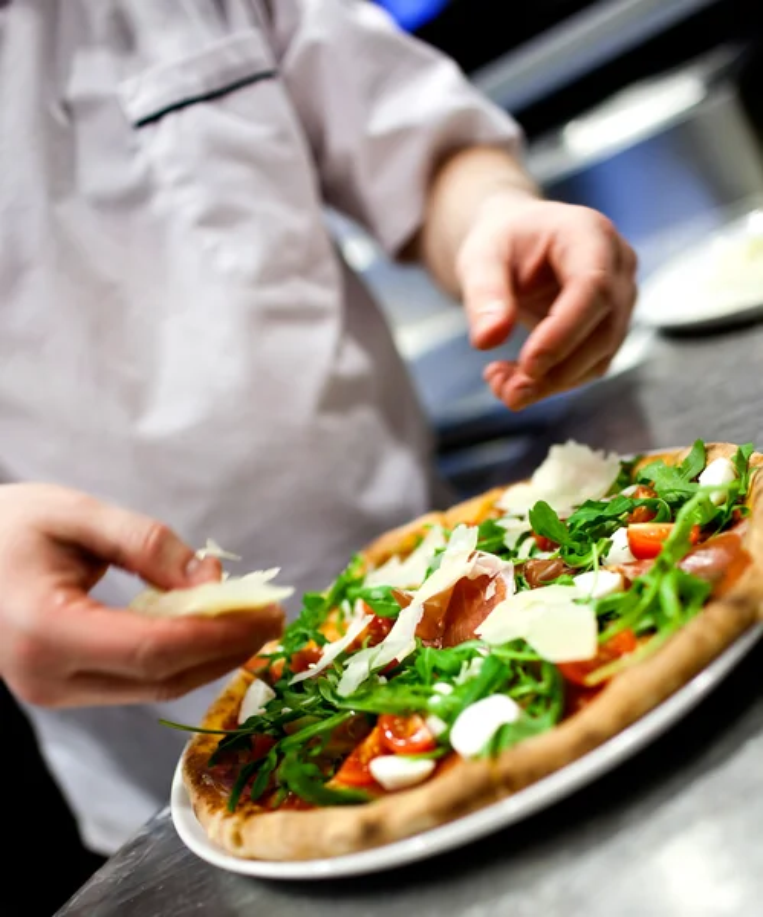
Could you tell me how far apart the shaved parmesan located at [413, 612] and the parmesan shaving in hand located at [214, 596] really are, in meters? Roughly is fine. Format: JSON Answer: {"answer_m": 0.09}
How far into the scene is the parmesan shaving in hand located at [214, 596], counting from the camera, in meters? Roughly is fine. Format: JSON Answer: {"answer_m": 0.59}
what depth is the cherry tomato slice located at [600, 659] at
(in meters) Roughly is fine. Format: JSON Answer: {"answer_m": 0.55}
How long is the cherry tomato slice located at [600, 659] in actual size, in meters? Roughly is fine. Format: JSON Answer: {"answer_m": 0.03}
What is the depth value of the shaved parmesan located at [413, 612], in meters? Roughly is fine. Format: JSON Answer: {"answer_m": 0.63}
